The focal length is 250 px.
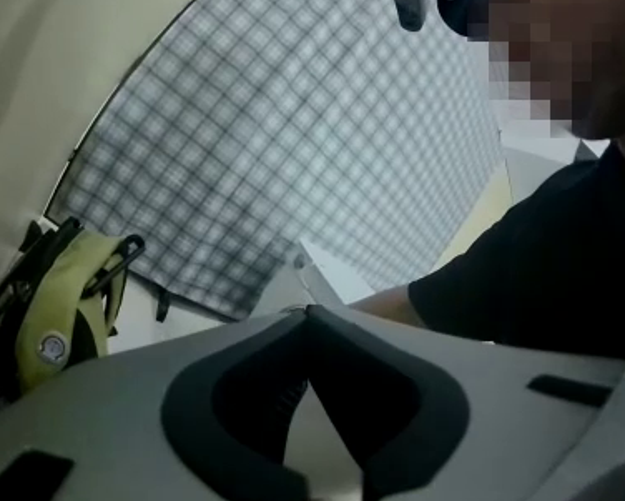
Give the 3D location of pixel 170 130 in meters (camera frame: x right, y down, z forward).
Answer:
(-0.413, -0.329, 0.605)

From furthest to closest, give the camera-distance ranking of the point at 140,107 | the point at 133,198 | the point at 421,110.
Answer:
the point at 421,110 → the point at 133,198 → the point at 140,107

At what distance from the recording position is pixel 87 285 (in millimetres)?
227

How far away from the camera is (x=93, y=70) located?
398mm

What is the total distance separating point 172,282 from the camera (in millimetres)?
814

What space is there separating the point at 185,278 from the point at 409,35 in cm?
125.7

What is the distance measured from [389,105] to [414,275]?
1163 mm

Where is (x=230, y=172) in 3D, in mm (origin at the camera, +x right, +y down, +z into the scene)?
(-258, -237, 731)

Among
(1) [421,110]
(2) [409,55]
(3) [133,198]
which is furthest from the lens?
(1) [421,110]

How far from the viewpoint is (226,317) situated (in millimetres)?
1015

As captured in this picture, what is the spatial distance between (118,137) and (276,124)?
1.578ft

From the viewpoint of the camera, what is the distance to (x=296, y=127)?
2.442 ft

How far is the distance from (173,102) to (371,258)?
1.09 m

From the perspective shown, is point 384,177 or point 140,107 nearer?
point 140,107

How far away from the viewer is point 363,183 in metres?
0.97

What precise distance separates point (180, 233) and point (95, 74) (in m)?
0.53

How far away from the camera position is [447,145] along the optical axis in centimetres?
113.7

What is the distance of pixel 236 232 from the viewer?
2.775 ft

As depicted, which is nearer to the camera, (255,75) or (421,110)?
(255,75)

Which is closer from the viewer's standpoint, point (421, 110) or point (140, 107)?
point (140, 107)

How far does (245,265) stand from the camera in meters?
0.92

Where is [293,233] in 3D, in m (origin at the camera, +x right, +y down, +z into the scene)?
(-0.071, -0.060, 0.936)

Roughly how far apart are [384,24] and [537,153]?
2.60 m
